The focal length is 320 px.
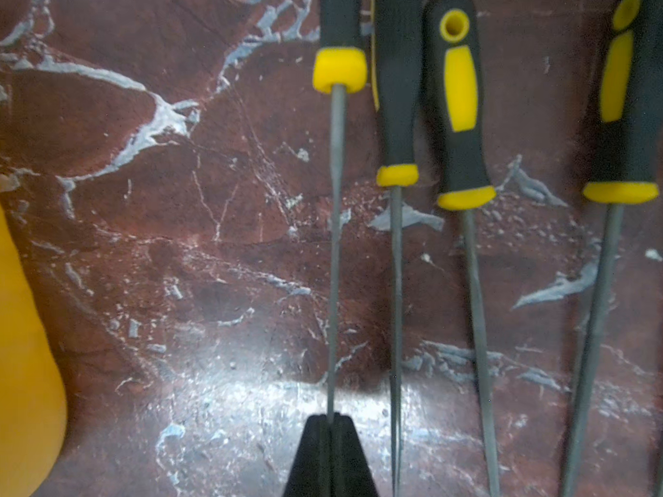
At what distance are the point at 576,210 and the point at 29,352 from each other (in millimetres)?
202

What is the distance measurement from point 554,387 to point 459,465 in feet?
0.146

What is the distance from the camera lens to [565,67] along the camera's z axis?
4.27 inches

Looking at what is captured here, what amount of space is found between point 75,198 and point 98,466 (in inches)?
4.18

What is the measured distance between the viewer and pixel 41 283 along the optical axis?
0.131m

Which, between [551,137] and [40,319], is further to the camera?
[40,319]

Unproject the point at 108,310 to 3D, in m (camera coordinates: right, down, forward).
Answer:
(-0.091, 0.023, 0.130)

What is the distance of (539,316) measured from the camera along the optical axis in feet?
0.383

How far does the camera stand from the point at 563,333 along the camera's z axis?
11.7cm

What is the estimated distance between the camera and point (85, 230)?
0.417ft

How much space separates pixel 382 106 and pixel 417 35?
0.021 metres

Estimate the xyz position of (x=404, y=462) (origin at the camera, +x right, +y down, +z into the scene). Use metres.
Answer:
(0.028, 0.077, 0.126)

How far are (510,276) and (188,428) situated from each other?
137mm

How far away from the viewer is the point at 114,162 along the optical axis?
0.405 ft

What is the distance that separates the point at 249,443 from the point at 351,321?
63 millimetres

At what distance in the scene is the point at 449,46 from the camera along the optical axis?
9.7cm

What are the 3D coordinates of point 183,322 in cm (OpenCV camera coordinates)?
(-5.9, 2.7, 12.7)

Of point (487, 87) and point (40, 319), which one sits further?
point (40, 319)

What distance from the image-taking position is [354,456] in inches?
2.98

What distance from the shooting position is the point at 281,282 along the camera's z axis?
0.123m
